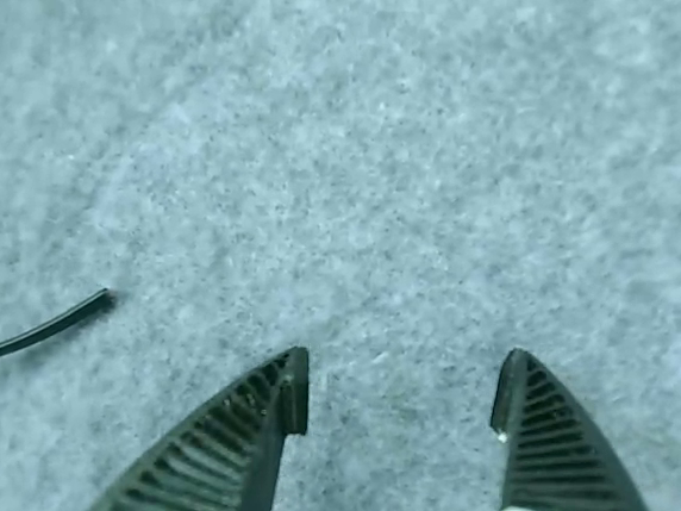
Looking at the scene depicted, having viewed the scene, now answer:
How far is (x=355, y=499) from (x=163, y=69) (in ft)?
0.408

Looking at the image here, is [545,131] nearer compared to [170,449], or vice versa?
[170,449]

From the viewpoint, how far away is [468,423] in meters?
0.125

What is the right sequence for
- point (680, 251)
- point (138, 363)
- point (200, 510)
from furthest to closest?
point (138, 363)
point (680, 251)
point (200, 510)

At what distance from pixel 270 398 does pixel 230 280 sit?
1.73 inches

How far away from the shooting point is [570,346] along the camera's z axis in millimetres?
121

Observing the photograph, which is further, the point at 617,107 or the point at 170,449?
the point at 617,107

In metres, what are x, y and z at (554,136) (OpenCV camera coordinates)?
(0.050, -0.028, 0.125)

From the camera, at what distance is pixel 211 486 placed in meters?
0.085

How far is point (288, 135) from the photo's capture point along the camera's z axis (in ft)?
0.463

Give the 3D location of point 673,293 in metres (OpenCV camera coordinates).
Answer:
(0.073, 0.008, 0.117)

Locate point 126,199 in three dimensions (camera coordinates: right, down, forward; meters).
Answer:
(-0.059, -0.015, 0.150)

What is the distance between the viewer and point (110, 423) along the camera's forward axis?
0.144 m

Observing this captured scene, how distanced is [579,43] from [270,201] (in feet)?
0.272

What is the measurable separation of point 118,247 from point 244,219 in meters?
0.037

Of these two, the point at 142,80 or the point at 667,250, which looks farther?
the point at 142,80

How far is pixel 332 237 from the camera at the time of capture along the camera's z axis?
0.445 feet

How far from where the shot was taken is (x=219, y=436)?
0.313 feet

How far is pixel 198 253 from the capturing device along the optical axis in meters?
0.143

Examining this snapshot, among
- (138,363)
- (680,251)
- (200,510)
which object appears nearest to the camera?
(200,510)

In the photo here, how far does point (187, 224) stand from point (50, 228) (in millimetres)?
43

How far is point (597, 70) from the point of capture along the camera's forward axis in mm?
124

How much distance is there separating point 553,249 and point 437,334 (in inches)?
1.30
